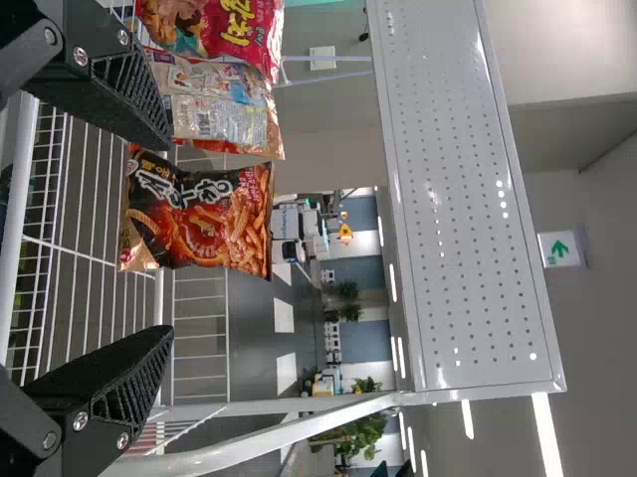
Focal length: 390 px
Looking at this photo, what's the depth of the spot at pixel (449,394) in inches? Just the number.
19.5
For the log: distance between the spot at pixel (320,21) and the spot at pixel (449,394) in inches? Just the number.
72.1
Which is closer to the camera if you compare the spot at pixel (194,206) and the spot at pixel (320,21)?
spot at pixel (194,206)
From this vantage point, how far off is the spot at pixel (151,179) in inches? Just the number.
19.7
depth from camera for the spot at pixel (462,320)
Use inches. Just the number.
20.5
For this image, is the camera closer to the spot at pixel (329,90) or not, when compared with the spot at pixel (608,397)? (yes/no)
yes
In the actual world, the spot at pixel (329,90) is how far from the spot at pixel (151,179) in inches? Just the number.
56.2
